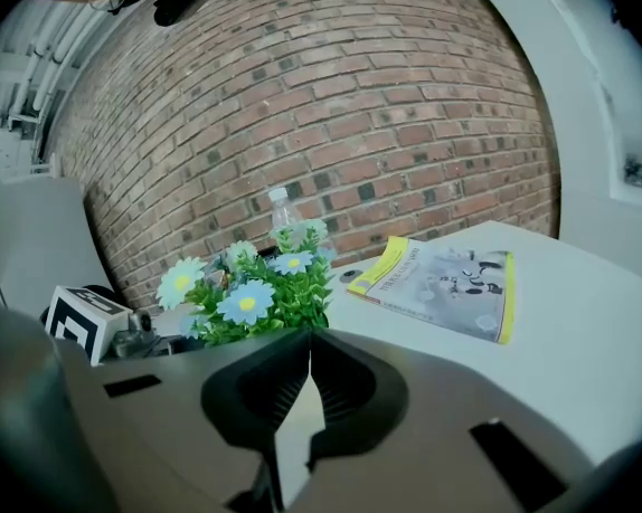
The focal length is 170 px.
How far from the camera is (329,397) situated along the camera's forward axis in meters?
0.09

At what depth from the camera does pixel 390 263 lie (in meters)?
0.32

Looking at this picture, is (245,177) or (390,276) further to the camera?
(245,177)

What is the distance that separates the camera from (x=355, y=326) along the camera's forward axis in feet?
0.72

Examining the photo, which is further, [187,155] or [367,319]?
[187,155]

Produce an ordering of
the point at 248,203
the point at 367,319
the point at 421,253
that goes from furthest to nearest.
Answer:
the point at 248,203, the point at 421,253, the point at 367,319

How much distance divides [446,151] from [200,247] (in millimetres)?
731

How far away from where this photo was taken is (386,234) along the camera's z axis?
41.1cm

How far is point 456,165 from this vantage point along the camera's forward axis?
0.35m

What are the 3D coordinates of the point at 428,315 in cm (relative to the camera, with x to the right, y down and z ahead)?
(13.4, 7.4, 18.7)

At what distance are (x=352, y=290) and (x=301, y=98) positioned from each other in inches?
17.28

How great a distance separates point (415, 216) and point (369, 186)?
142mm

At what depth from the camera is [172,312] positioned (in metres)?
0.43

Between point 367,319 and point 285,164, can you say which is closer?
point 367,319

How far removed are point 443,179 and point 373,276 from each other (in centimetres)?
32.8

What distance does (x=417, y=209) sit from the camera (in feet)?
1.28

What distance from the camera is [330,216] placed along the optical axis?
399mm

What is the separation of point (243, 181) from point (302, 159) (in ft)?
0.51

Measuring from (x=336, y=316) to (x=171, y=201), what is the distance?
54.7 cm

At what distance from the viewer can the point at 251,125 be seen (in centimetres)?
32.4

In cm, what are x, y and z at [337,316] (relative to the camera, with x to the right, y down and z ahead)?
(2.5, 9.2, 25.1)

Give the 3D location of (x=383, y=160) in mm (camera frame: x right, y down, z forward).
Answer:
(148, -225, 353)

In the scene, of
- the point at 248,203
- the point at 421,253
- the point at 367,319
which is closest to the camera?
the point at 367,319
